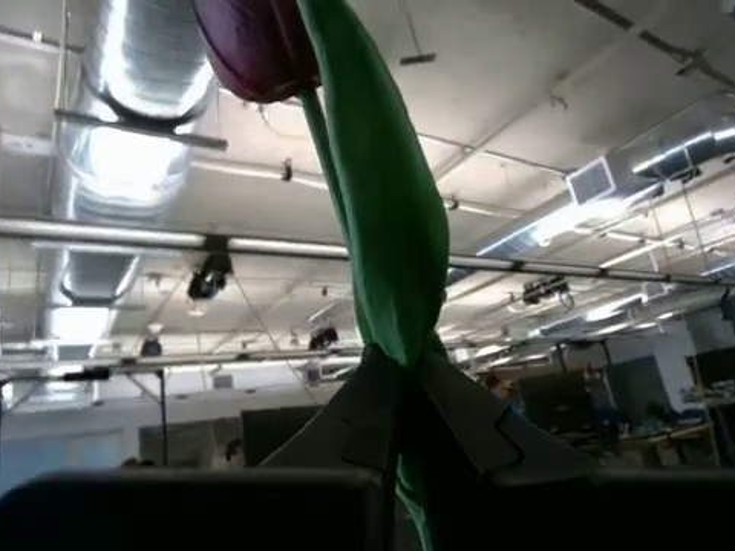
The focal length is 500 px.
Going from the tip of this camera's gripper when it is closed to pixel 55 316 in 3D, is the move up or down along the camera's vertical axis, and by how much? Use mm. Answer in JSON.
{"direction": "down", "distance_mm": 308}

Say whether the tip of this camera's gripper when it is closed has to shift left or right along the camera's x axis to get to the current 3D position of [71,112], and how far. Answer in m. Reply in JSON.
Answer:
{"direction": "left", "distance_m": 1.260}

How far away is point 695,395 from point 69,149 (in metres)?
5.485

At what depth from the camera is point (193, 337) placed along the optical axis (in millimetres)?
5259

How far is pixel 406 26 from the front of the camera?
8.343 ft

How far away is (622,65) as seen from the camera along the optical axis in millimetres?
3090

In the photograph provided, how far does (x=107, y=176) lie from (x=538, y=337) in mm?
4191

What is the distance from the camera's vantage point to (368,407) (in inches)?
2.95

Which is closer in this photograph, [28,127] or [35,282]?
[28,127]

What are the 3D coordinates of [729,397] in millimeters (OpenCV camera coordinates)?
(3446, 1161, 4729)

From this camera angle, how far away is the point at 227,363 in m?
4.834

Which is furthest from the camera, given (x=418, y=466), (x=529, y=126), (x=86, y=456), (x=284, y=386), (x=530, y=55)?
(x=284, y=386)

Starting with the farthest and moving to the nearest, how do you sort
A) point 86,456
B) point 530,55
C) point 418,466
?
point 86,456 → point 530,55 → point 418,466

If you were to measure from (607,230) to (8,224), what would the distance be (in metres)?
4.847

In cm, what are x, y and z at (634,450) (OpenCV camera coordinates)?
(234.6, 154.3, 435.4)

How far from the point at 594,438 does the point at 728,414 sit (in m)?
1.689

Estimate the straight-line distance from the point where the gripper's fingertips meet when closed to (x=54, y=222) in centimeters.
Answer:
258.8

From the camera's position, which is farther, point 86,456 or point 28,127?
point 86,456

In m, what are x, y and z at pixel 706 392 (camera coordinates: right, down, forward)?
(3.241, 1.122, 4.748)

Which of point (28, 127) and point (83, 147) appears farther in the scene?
point (28, 127)

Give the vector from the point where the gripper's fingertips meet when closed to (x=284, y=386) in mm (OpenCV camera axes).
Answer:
(-889, 1147, 5075)

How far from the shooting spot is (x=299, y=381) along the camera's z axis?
527.3 centimetres

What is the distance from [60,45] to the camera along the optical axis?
2164 millimetres

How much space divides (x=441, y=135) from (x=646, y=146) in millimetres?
1610

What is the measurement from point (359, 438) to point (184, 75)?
85.97 inches

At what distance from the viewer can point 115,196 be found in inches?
100.39

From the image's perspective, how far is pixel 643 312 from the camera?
5.225 m
